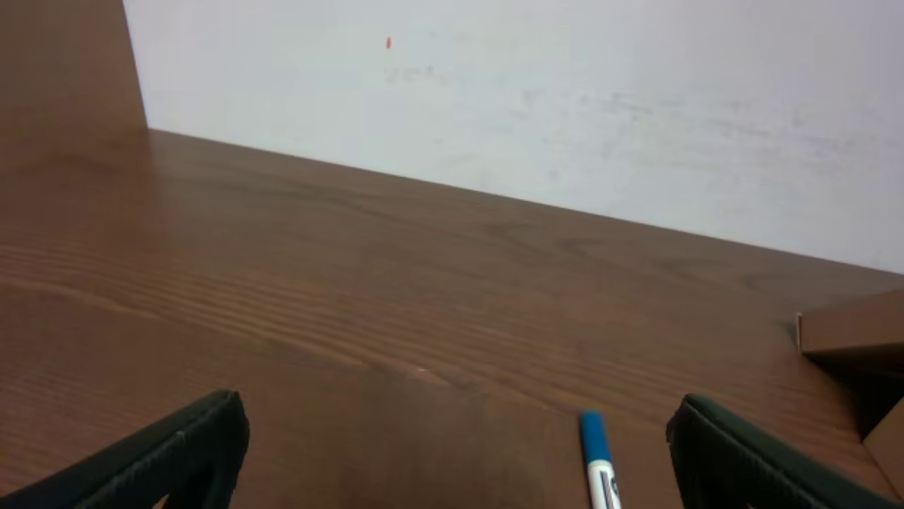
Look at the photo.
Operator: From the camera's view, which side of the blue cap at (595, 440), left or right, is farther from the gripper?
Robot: Right
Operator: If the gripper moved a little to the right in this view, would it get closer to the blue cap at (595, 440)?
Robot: Yes
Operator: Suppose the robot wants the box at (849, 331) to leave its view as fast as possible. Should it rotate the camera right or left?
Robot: Left
